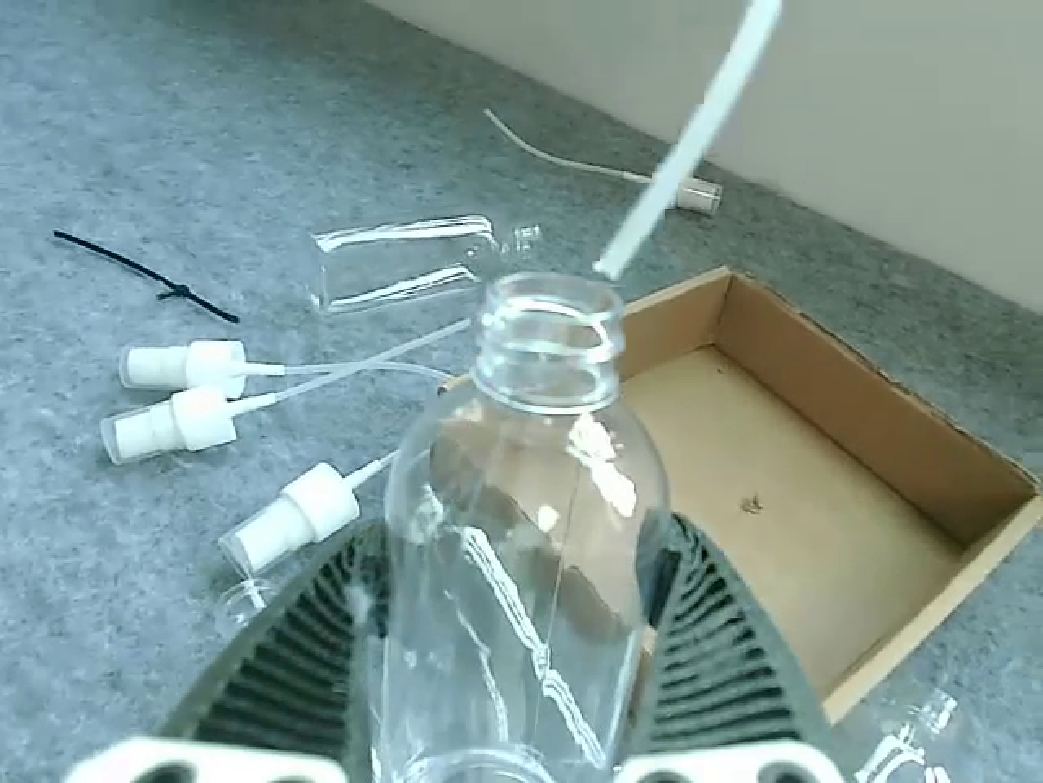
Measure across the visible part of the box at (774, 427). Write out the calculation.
Physical size ≈ 15.4 cm
Edges: (652, 296), (948, 614)
Size in pixels = √((948 − 652)² + (614 − 296)²) = 434 px
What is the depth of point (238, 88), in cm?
46.6
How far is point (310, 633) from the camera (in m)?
0.094
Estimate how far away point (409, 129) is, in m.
0.459
